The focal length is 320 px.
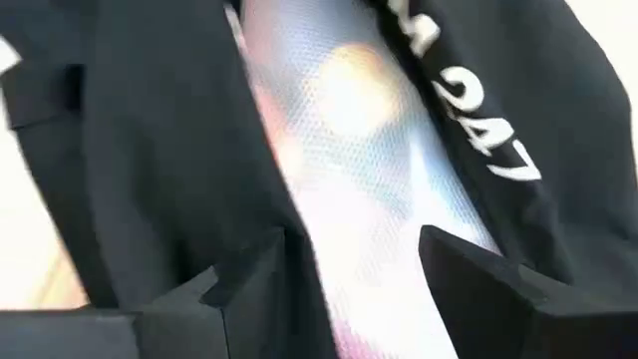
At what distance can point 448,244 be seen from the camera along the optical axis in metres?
0.087

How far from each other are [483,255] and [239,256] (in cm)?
6.1

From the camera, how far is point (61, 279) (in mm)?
212

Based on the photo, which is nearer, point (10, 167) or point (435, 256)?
point (435, 256)

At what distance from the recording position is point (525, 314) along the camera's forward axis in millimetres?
59

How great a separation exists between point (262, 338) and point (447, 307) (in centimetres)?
5.0

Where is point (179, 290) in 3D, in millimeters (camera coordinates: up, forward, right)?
(-22, 64, -28)

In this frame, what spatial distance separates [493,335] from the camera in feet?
0.225

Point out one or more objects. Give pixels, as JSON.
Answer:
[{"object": "white lettering", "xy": [467, 123]}]

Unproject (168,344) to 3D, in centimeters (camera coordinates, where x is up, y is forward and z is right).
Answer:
(-2.0, 4.0, -1.9)

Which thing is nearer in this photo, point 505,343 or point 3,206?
point 505,343

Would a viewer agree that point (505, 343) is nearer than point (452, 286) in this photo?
Yes

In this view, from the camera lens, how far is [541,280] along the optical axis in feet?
0.220

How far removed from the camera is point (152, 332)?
3.7 cm

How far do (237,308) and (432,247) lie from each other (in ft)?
0.194

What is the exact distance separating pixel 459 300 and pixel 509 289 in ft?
0.069

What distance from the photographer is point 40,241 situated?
0.213 metres

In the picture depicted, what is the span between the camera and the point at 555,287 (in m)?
0.064
